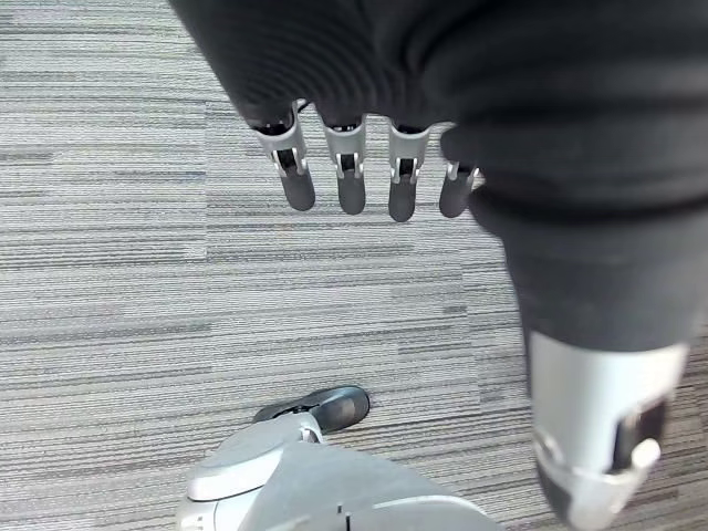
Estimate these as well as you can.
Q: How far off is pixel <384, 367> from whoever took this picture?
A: 0.548 m
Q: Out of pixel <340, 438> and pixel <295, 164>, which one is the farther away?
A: Pixel <340, 438>
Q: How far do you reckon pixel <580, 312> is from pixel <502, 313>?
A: 0.579 m
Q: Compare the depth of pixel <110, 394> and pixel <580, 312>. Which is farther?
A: Pixel <110, 394>
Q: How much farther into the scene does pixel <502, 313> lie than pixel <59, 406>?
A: 0.136 m
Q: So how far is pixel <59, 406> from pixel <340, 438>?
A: 0.383 m
